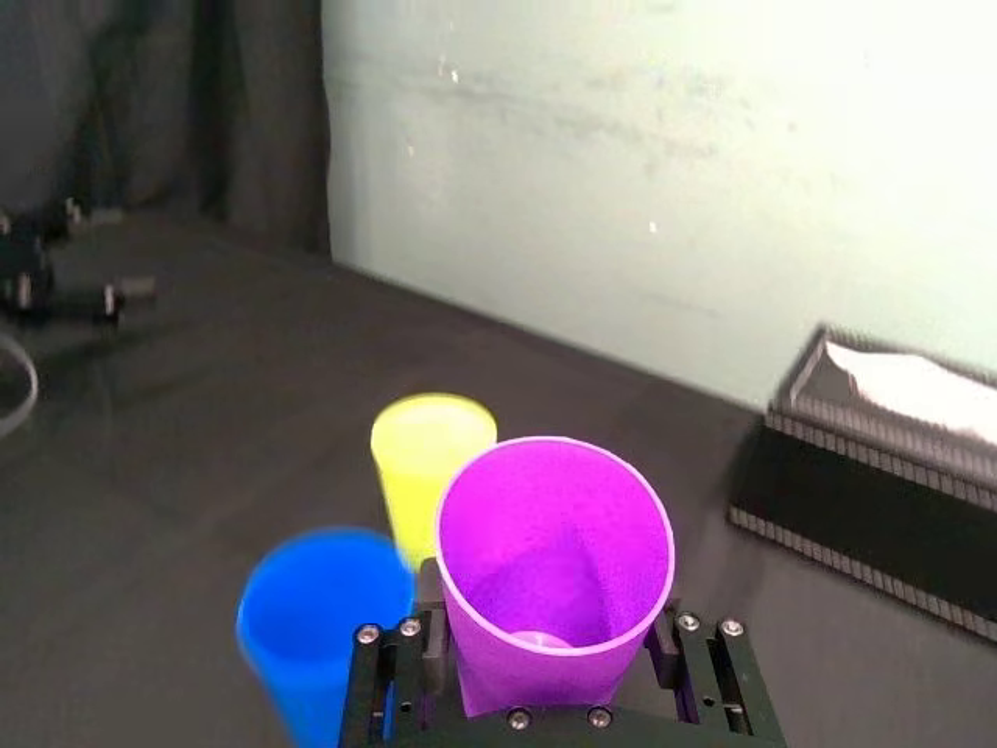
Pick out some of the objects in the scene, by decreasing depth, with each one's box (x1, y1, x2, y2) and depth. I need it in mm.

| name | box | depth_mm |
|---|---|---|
| yellow cup | [371, 393, 497, 570] | 321 |
| black tissue box | [729, 327, 997, 642] | 313 |
| blue cup | [237, 528, 414, 748] | 257 |

